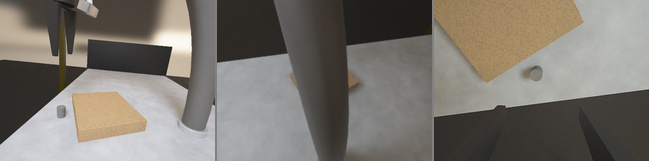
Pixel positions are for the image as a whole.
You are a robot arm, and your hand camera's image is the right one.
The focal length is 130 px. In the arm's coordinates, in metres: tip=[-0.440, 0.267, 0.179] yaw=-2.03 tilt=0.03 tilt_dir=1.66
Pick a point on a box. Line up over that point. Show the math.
Box: pixel (504, 29)
Going straight down, the gripper lands at: (545, 62)
Error right in the picture ≈ -0.084 m
Error up in the picture ≈ 0.075 m
Picture right, in the arm's axes = (cos(yaw), sin(yaw)) = (cos(-2.03), sin(-2.03)) = (-0.443, -0.896)
Picture up, in the arm's axes = (-sin(yaw), cos(yaw)) = (0.896, -0.443)
Move = error right * picture right + error up * picture up = -0.084 * (-0.443, -0.896) + 0.075 * (0.896, -0.443) = (0.104, 0.042) m
Goal = tip + move = (-0.440, 0.267) + (0.104, 0.042) = (-0.336, 0.309) m
Length of the move = sqrt(0.104^2 + 0.042^2) = 0.112 m
Lined up already (within 0.02 m)? 0.112 >= 0.02, so no
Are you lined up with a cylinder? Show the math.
Cylinder: pixel (536, 73)
Going straight down, the gripper lands at: (545, 62)
Error right in the picture ≈ -0.019 m
Error up in the picture ≈ -0.018 m
Picture right, in the arm's axes = (cos(yaw), sin(yaw)) = (cos(-2.03), sin(-2.03)) = (-0.443, -0.896)
Picture up, in the arm's axes = (-sin(yaw), cos(yaw)) = (0.896, -0.443)
Move = error right * picture right + error up * picture up = -0.019 * (-0.443, -0.896) + (-0.018) * (0.896, -0.443) = (-0.008, 0.025) m
Goal = tip + move = (-0.440, 0.267) + (-0.008, 0.025) = (-0.448, 0.292) m
Length of the move = sqrt((-0.008)^2 + 0.025^2) = 0.026 m
Lined up (within 0.02 m)? 0.026 >= 0.02, so no
